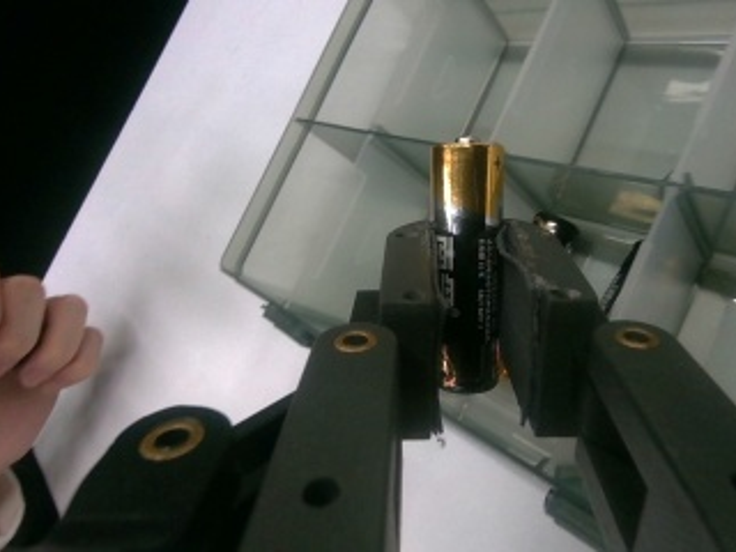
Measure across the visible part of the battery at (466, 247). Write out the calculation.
Actual span ~ 4.8 cm
Endpoints: (466, 139), (466, 392)
Apparent span = 392 - 139 = 253 px
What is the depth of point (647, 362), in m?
0.067
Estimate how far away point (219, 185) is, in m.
0.300
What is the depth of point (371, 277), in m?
0.180
